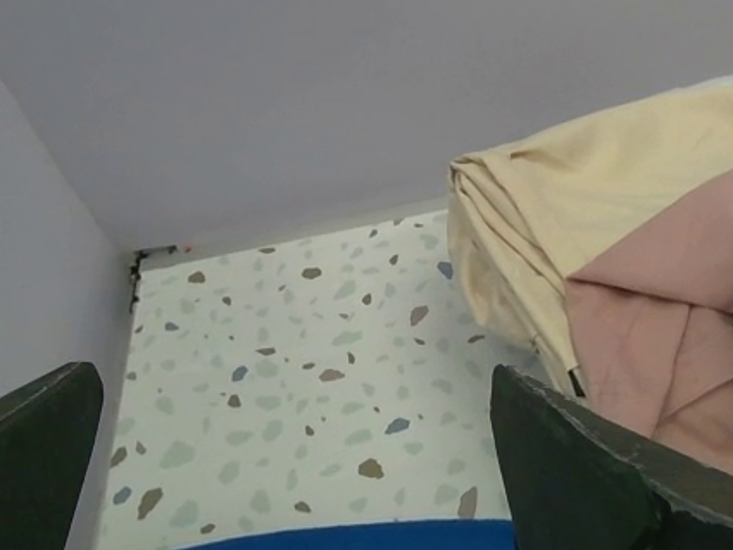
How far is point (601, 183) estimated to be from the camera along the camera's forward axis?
1.488 feet

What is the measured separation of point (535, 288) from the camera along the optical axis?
0.394 m

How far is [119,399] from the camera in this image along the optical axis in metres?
0.566

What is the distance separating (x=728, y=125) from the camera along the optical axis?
481mm

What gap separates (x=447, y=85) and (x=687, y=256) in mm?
277

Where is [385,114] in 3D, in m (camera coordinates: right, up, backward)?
(0.016, 0.141, -0.591)

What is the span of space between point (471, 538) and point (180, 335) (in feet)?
1.022

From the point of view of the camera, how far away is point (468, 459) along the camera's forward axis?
1.574 feet

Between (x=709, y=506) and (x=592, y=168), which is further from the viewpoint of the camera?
(x=592, y=168)

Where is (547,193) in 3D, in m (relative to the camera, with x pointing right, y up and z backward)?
(0.116, 0.052, -0.440)

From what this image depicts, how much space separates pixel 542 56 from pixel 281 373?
33.8 centimetres

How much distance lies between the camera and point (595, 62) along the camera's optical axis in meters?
0.566

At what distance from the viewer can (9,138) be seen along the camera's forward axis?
0.520 meters

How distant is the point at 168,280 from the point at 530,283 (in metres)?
0.378

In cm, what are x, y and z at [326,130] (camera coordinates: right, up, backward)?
(-3.6, 13.0, -59.9)

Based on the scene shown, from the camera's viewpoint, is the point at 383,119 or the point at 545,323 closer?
the point at 545,323

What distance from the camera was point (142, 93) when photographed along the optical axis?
21.83 inches

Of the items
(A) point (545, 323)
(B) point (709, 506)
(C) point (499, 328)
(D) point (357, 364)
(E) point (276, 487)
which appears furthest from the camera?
(D) point (357, 364)

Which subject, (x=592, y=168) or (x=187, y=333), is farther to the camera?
(x=187, y=333)

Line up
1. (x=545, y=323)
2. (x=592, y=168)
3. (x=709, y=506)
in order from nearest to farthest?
(x=709, y=506) < (x=545, y=323) < (x=592, y=168)

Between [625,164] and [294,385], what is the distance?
0.297 m

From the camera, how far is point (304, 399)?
1.753ft

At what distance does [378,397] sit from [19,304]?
0.925 ft
